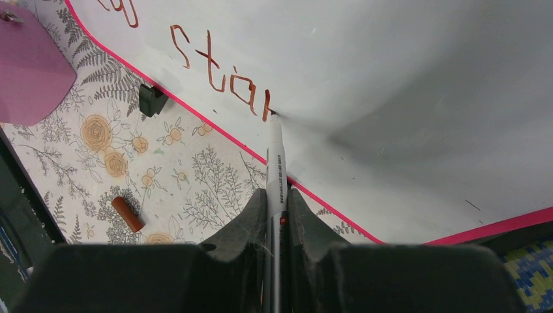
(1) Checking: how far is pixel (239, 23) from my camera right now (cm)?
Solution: 14.4 centimeters
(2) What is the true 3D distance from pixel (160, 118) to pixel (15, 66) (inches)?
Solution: 5.1 inches
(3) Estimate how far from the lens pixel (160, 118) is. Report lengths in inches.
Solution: 11.3 inches
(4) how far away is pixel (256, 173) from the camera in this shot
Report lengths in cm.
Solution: 27.0 centimeters
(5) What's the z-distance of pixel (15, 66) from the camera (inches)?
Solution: 10.0 inches
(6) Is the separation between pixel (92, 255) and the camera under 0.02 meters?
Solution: no
